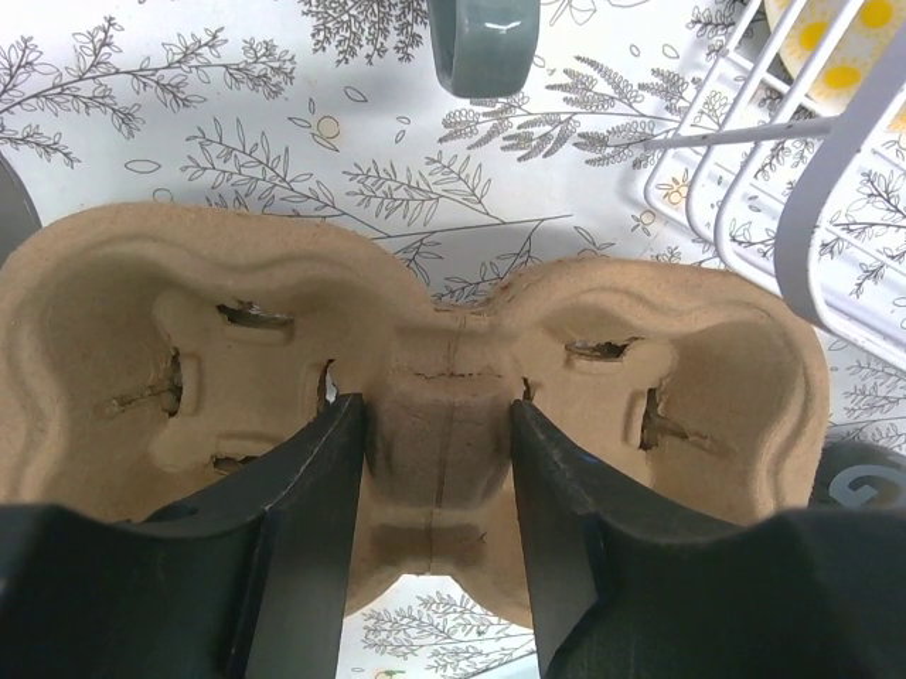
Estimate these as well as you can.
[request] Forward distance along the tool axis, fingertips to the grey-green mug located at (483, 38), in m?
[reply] 0.022
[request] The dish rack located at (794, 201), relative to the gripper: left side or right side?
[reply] right
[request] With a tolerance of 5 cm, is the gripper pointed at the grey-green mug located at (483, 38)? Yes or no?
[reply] No.
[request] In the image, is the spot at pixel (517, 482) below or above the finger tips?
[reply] Below.
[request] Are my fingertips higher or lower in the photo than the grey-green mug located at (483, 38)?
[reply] Lower.
